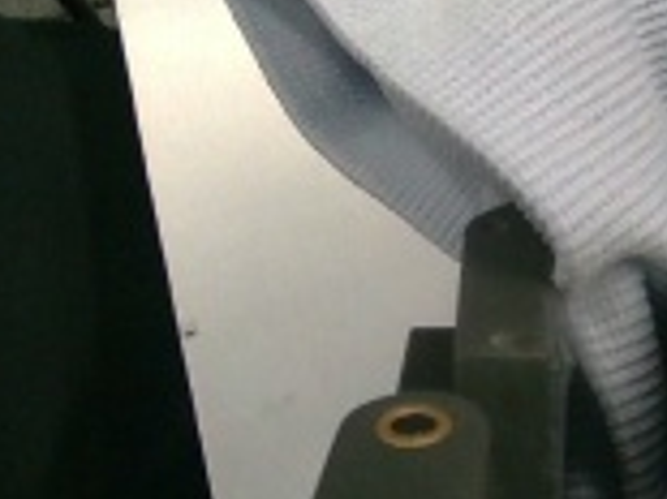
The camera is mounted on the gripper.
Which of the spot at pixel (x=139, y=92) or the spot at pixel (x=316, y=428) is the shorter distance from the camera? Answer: The spot at pixel (x=316, y=428), by the look of it.
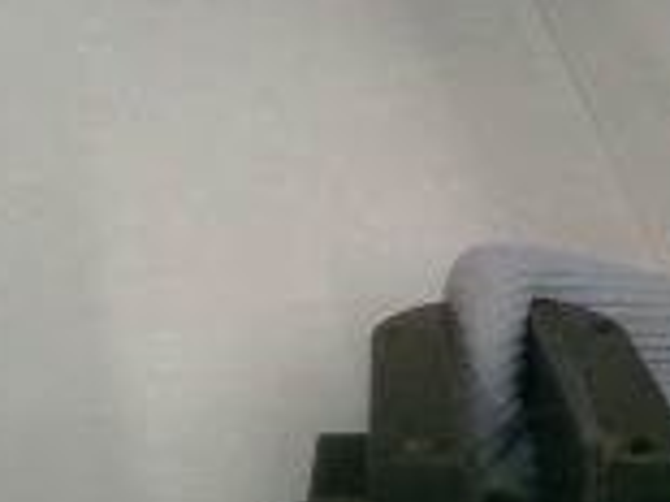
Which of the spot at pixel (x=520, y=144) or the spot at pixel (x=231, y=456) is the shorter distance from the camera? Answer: The spot at pixel (x=231, y=456), by the look of it.
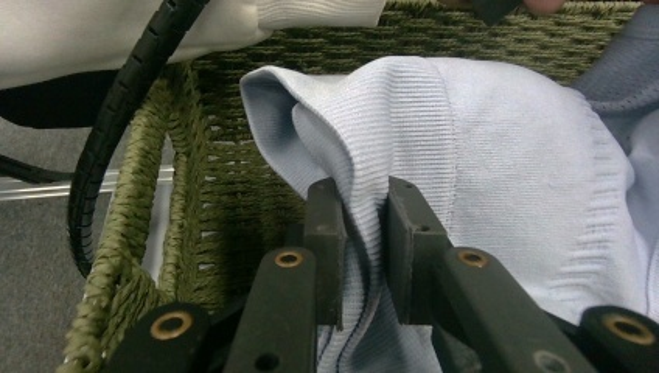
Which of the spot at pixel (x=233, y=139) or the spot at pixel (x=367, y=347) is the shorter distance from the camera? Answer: The spot at pixel (x=367, y=347), by the look of it.
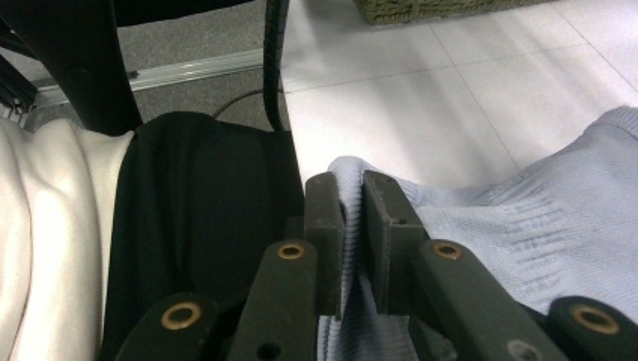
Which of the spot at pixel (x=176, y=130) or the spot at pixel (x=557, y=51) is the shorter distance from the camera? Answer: The spot at pixel (x=557, y=51), by the look of it.
